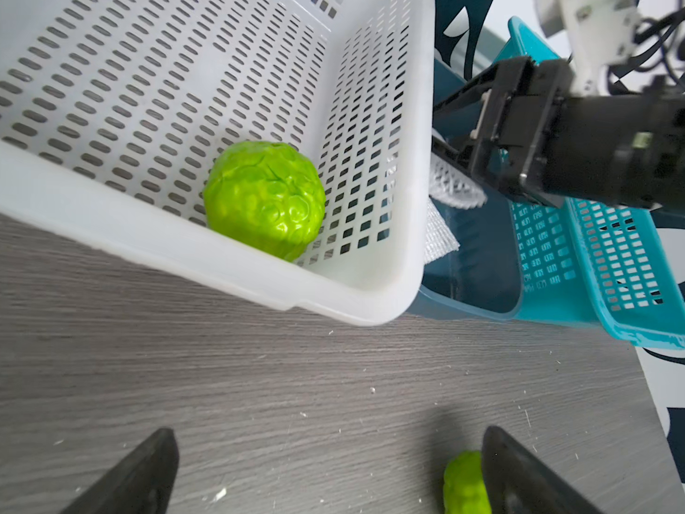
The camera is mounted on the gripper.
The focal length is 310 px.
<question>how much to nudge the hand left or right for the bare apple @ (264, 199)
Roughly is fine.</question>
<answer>left by 3 centimetres</answer>
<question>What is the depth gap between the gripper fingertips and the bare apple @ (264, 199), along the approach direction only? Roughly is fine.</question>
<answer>9 centimetres</answer>
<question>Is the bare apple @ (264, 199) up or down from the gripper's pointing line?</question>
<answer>up</answer>
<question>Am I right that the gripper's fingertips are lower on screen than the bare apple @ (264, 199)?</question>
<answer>yes</answer>
